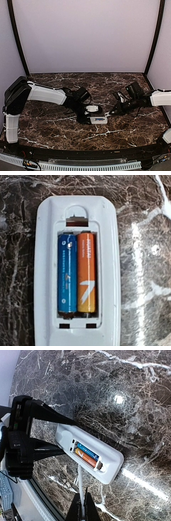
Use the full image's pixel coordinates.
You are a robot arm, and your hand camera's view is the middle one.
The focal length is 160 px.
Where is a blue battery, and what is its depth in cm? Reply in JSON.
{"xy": [67, 274], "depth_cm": 8.4}
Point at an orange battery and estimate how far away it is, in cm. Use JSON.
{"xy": [86, 274], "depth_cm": 8.3}
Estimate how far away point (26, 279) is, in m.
0.101
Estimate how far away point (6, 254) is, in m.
0.103
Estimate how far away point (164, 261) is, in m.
0.104
